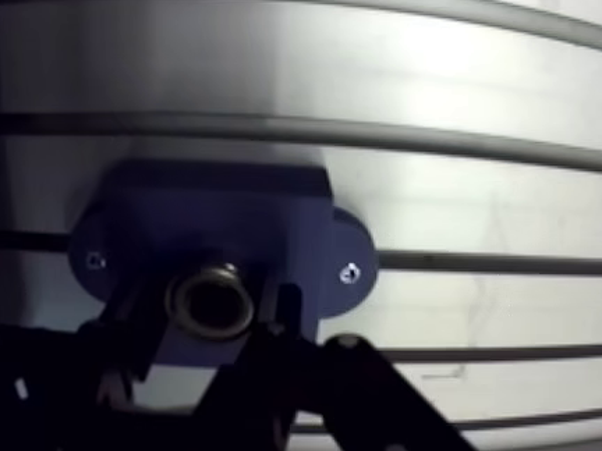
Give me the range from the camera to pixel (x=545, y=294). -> about 222 mm
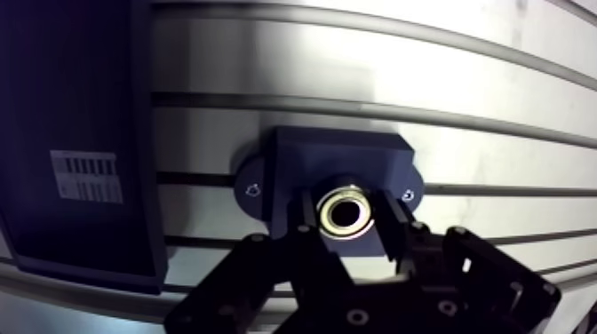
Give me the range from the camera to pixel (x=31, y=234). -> about 199 mm
